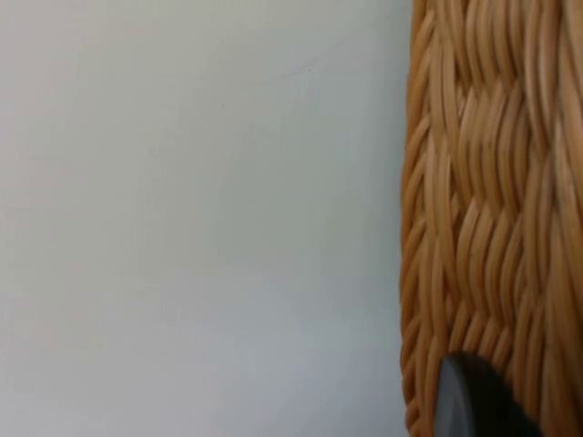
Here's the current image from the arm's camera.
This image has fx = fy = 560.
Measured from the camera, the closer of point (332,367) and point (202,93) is point (202,93).
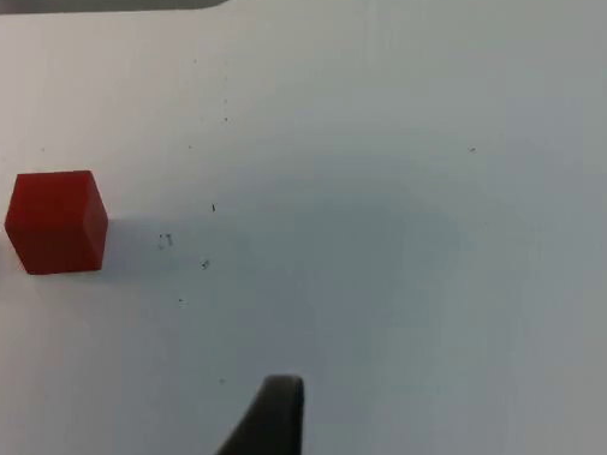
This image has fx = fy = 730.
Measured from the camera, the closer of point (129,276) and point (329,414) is point (329,414).
